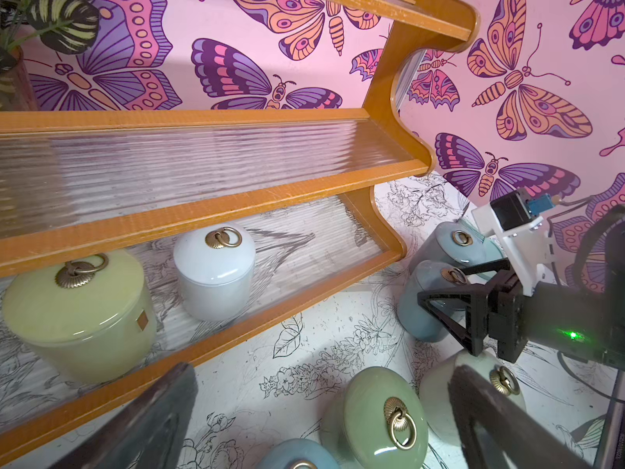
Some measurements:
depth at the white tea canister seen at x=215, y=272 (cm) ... 24.2
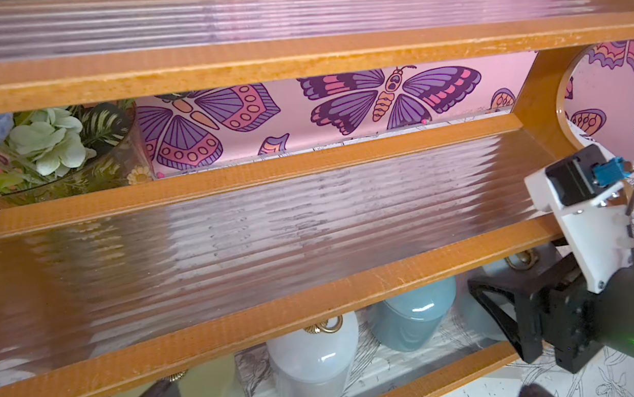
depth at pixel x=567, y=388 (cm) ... 32.8
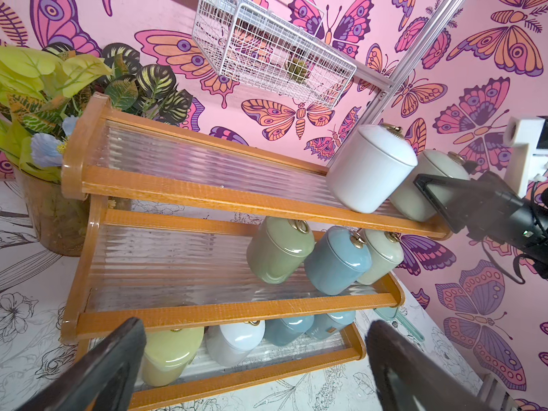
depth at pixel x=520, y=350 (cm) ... 62.5
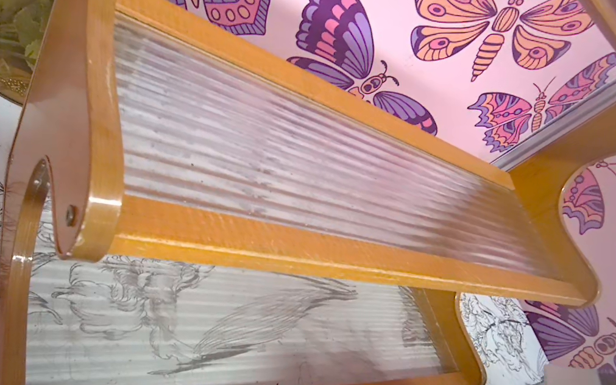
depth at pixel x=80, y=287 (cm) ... 25.3
